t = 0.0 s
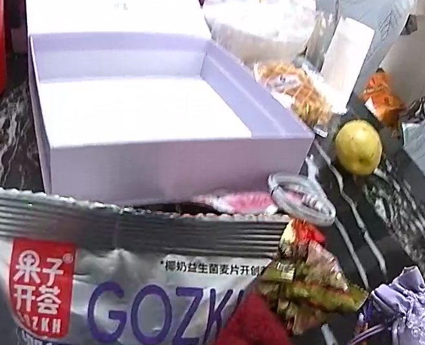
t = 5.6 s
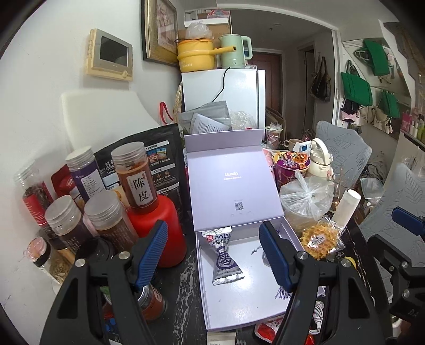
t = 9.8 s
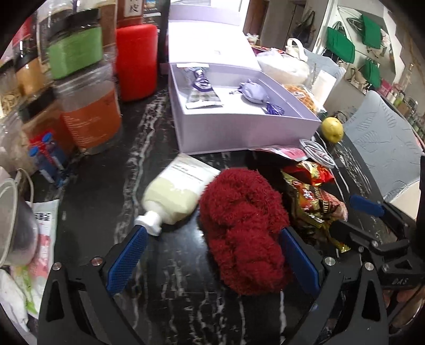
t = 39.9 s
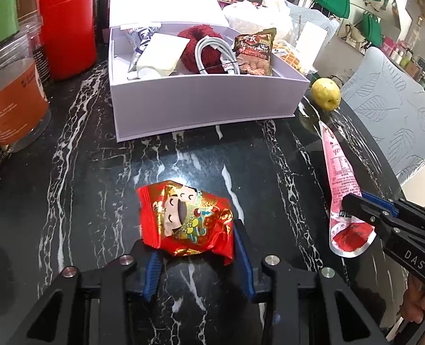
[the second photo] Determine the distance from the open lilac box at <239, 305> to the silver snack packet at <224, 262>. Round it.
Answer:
10 centimeters
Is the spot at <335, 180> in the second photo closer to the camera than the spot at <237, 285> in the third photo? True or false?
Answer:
false
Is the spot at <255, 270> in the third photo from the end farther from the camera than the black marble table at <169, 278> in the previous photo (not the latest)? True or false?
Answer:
true
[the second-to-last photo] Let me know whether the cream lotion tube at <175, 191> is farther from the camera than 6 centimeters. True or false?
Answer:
true
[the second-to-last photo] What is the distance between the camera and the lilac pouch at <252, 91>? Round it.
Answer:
29 centimeters
